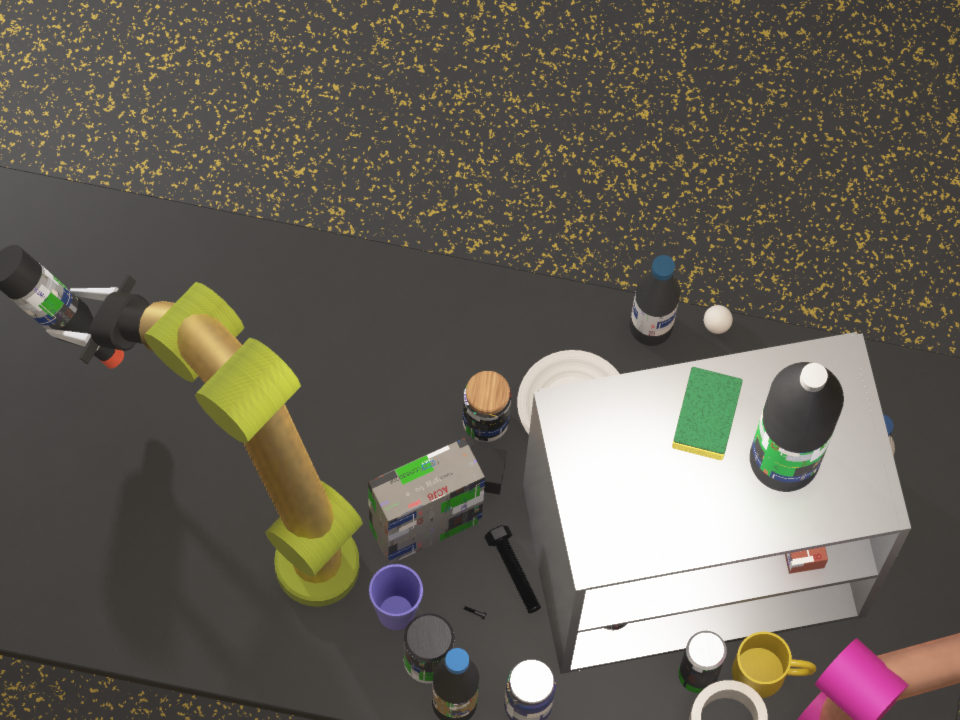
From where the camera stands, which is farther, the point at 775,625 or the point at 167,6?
the point at 167,6

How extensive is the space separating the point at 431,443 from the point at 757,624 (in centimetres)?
50.9

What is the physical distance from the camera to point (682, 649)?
444.7 cm

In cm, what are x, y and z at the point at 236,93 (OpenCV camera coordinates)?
(-39.6, -43.3, 539.1)

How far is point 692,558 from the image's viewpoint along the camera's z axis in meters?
4.064

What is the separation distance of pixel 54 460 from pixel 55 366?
13.6 centimetres

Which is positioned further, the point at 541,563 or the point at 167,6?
the point at 167,6

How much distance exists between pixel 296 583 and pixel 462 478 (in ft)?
0.958

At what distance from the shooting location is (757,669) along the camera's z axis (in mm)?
4445

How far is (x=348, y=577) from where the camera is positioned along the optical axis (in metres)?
4.442

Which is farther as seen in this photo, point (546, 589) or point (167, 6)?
point (167, 6)

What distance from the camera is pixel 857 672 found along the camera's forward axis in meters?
4.075

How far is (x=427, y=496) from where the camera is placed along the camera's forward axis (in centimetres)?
430.8

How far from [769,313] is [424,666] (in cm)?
118.2

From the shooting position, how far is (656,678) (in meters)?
4.442

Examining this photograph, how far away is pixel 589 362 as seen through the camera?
4576 mm

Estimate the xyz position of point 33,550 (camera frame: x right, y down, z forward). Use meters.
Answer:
(-0.603, 0.257, 4.481)
